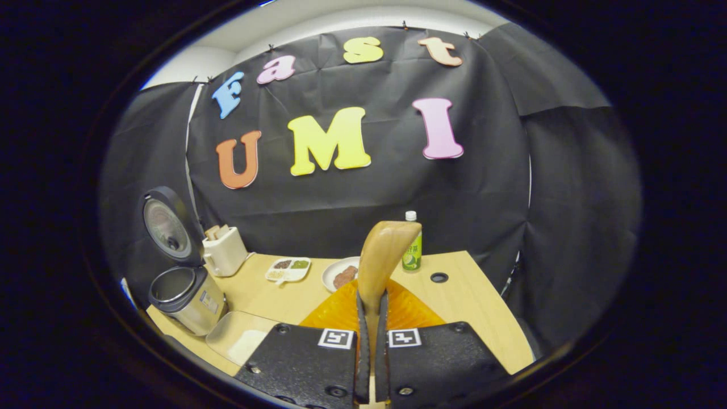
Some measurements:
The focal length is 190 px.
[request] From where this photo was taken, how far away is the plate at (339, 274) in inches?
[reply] 21.1
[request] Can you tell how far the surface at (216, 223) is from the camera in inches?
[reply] 31.1
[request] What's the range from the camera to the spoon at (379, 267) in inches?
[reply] 3.9
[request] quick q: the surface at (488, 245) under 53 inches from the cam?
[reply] yes
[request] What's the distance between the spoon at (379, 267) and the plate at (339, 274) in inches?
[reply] 19.2
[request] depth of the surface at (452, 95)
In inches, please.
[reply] 23.9
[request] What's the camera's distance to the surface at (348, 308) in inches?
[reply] 3.6
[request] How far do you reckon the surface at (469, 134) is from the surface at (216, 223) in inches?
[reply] 55.0
